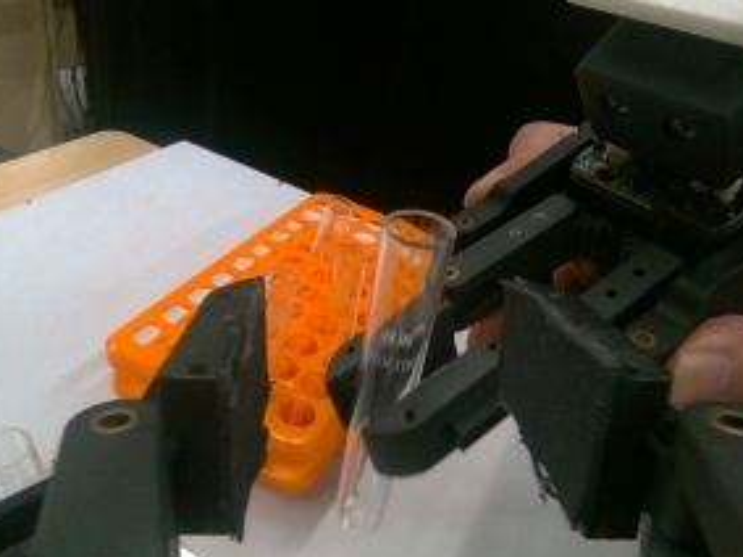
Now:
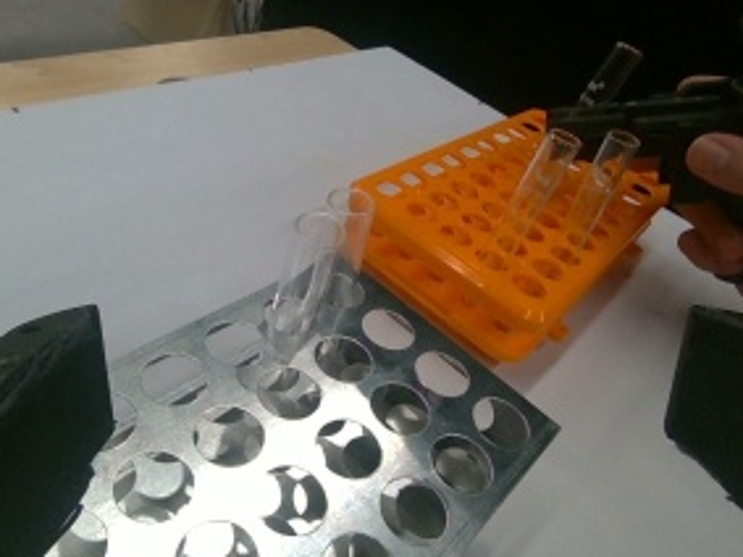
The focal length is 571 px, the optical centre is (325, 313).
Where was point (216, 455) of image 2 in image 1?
out of view
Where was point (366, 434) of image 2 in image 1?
out of view
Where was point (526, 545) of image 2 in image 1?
out of view
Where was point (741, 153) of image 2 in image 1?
hidden
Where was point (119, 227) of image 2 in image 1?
out of view
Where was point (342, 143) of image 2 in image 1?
[129, 265]
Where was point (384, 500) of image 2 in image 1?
out of view
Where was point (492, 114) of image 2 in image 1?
[290, 195]
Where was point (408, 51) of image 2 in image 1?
[239, 115]
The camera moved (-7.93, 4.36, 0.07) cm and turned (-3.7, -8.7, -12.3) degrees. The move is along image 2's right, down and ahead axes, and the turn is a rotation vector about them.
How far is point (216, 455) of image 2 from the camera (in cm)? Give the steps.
In image 1: out of view, so can't triangulate
Depth ≈ 14.5 cm
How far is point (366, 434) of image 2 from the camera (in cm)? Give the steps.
In image 1: out of view, so can't triangulate
Depth ≈ 16.1 cm
